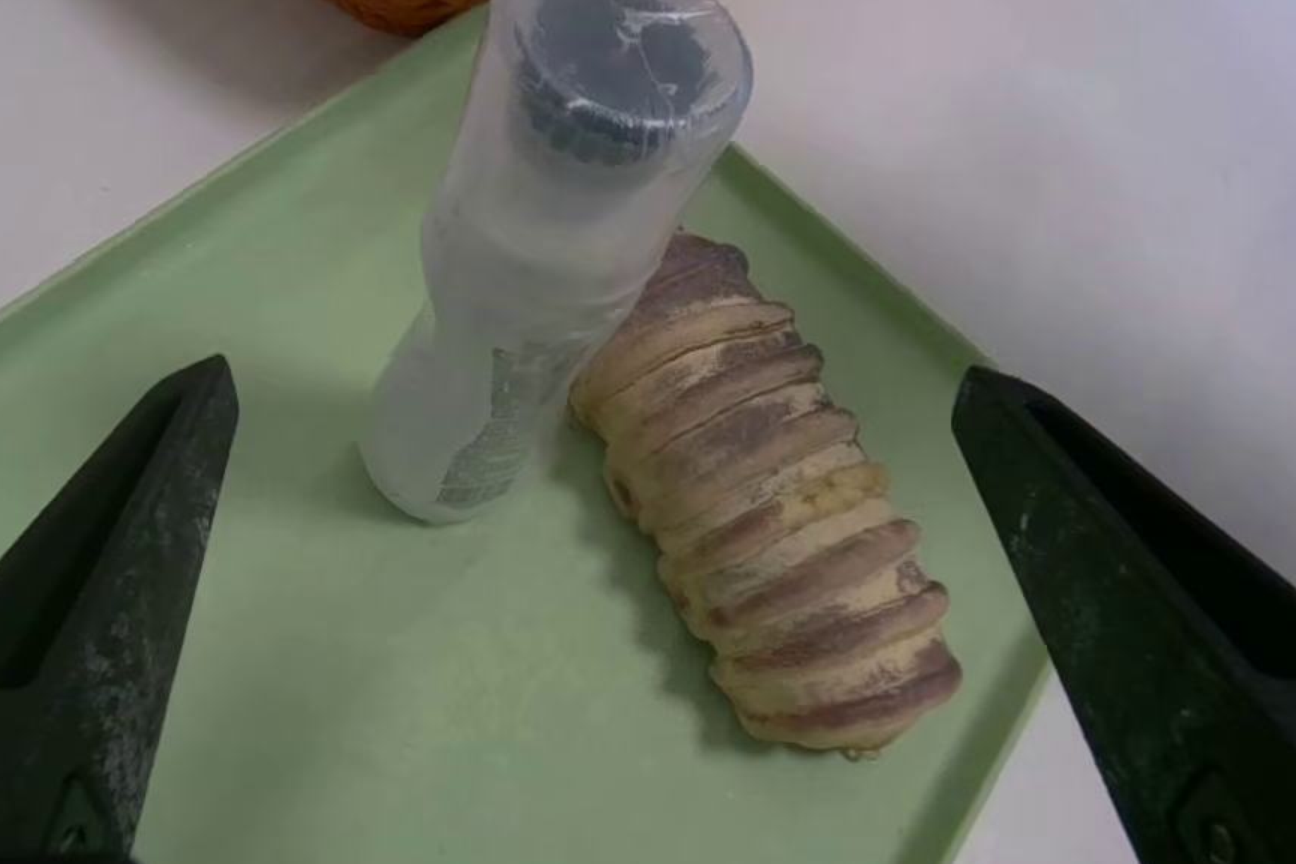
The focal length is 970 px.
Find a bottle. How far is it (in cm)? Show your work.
Position in the image: (533, 269)
Opposite edges: (433, 205), (653, 274)
Span in the image = √((653 − 433)² + (274 − 205)²) = 231 px
Actual span ≈ 3.8 cm
Depth = focal length × actual span / span in the image = 970 × 3.8 / 231 = 16.0 cm
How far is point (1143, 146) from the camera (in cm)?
39.7
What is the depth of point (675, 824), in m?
0.24
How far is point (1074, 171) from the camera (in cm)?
38.0
